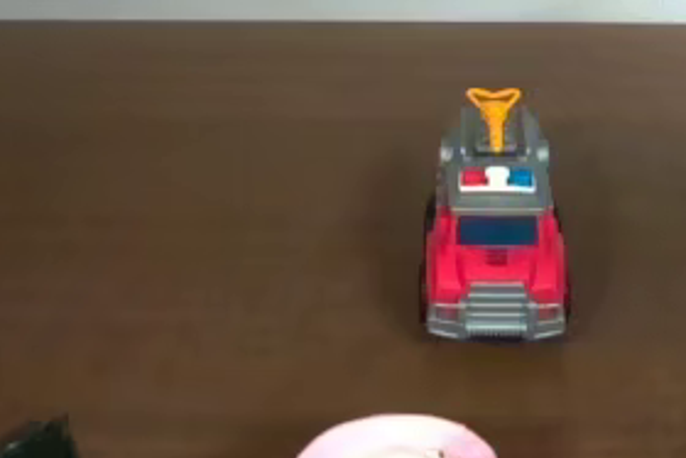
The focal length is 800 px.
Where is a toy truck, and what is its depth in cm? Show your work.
Location: (496, 273)
Opposite edges: (494, 91), (494, 339)
Span in pixels = 339 − 91 = 248 px
Actual span ≈ 10.8 cm
Distance = focal length × actual span ÷ span in pixels = 800 × 10.8 ÷ 248 = 34.8 cm
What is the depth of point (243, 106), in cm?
51.8
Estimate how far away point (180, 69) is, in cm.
56.3
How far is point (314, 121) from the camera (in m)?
0.503
